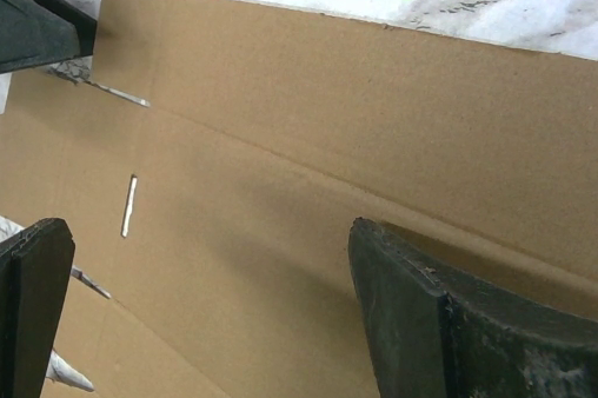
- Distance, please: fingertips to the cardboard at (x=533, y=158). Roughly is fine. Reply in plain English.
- roughly 9 cm
